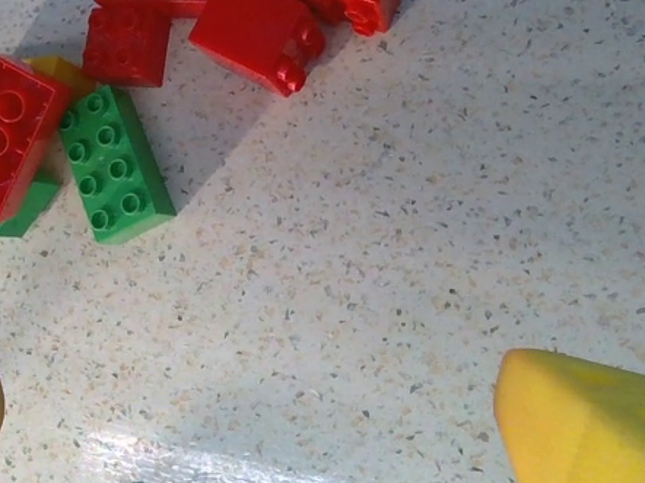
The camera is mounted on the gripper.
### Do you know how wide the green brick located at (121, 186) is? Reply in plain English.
The green brick located at (121, 186) is approximately 1.3 inches in width.

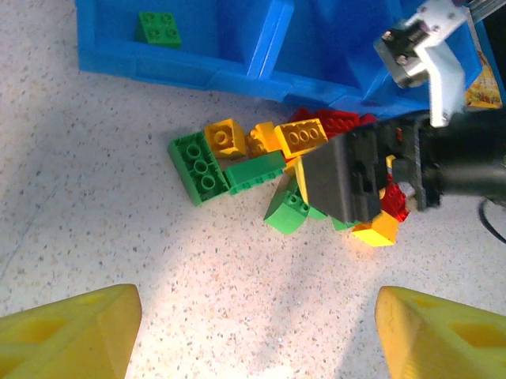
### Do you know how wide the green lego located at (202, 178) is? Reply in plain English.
The green lego located at (202, 178) is approximately 1.4 inches in width.

